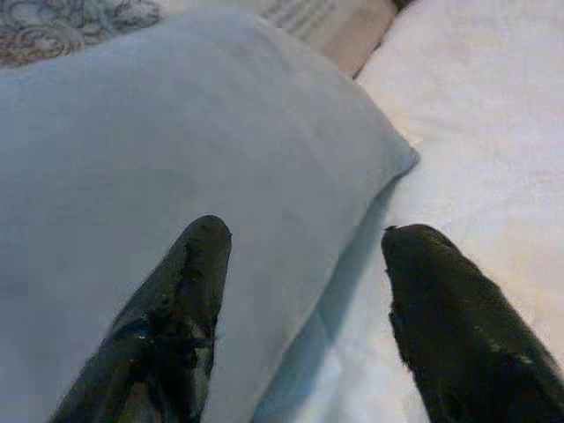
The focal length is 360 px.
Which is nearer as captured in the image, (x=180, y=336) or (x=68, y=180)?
(x=180, y=336)

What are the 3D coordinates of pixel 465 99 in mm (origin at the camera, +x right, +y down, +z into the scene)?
(230, -135, 439)

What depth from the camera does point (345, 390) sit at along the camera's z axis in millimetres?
216

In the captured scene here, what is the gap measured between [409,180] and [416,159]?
0.033m

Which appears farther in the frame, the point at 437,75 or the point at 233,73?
the point at 437,75

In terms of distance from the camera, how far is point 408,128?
436 millimetres

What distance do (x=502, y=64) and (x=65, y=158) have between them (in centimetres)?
52.6

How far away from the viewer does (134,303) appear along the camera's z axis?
6.7cm

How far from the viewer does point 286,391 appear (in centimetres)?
22.5

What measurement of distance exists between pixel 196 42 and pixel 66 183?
0.436ft

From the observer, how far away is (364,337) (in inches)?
9.25

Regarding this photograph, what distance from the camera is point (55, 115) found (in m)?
0.178

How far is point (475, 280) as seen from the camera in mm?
68

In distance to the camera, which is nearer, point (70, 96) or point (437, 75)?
point (70, 96)

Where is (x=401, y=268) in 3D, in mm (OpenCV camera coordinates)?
(29, 15, 86)

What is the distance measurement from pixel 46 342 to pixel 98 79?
138mm

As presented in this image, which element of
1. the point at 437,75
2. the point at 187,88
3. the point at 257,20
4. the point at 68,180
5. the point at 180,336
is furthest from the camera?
the point at 437,75

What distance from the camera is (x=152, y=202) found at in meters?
0.183

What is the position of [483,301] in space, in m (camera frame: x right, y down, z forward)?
(0.037, 0.017, 0.064)

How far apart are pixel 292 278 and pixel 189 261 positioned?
0.522 ft

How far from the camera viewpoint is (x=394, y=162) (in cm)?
34.5

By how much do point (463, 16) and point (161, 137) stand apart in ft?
2.360

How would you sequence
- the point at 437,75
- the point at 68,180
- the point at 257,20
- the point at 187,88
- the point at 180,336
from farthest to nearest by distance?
1. the point at 437,75
2. the point at 257,20
3. the point at 187,88
4. the point at 68,180
5. the point at 180,336
